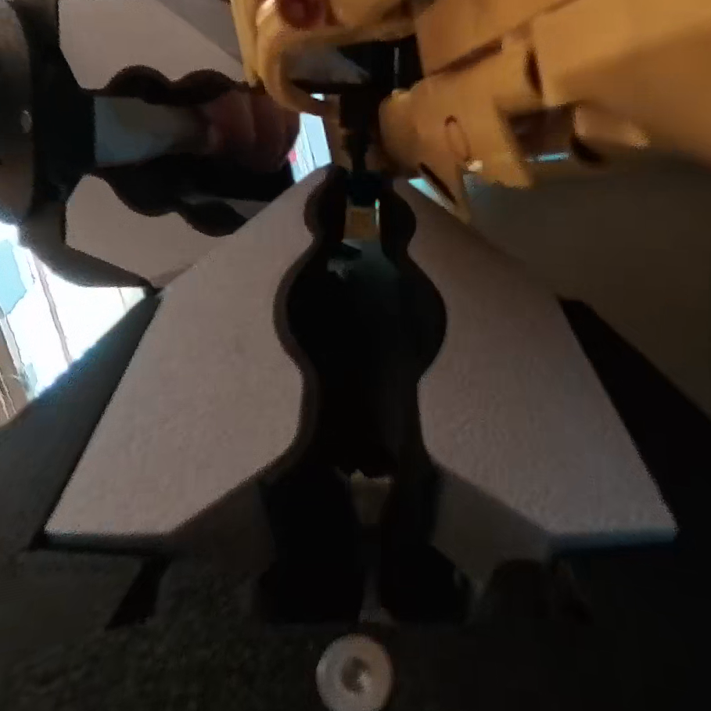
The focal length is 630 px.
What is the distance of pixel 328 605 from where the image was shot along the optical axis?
30.0 cm

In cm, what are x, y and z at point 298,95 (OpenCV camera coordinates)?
(-1.1, -5.2, 11.7)

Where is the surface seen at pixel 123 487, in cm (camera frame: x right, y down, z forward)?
(-2.5, 1.3, 7.3)

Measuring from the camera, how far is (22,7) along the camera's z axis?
6.92 inches

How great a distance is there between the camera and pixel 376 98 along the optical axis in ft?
0.403

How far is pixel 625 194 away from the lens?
13.0cm

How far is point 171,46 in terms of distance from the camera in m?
0.144

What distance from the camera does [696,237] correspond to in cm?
11.4

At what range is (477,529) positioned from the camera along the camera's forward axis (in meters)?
0.072

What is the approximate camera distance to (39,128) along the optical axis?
182 mm

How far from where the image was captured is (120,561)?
0.067 metres

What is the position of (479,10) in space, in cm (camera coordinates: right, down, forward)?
(1.3, -3.6, 5.9)

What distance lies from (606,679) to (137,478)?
49 millimetres
